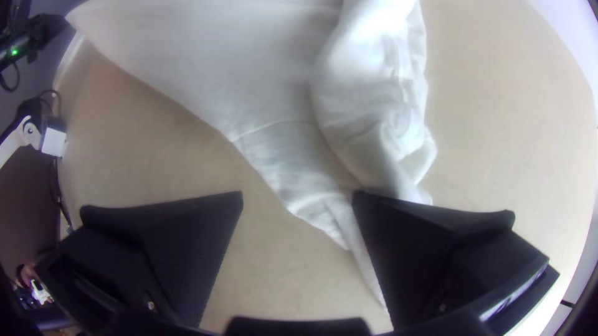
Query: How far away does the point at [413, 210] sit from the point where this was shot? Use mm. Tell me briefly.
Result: I'd say 66 mm.
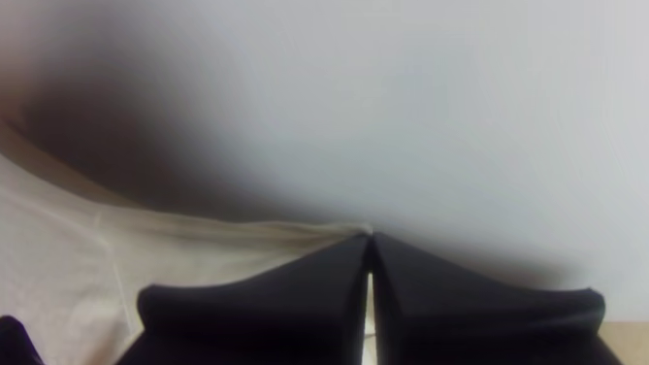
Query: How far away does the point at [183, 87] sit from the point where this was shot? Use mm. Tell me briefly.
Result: I'd say 321 mm.
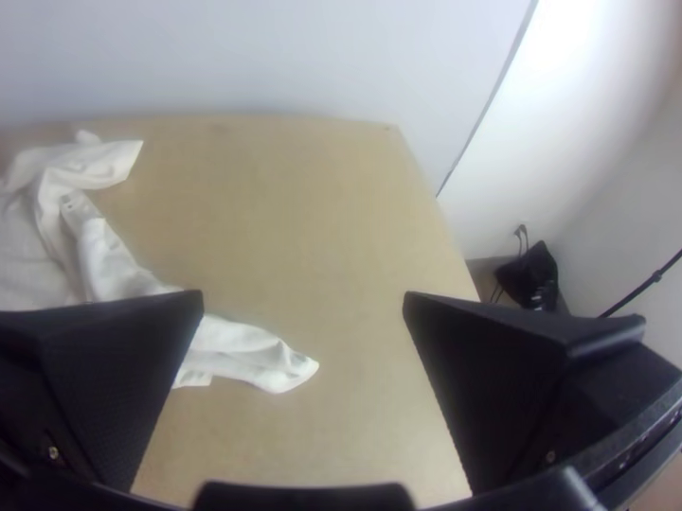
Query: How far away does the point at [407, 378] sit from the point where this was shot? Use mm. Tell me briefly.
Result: I'd say 308 mm.
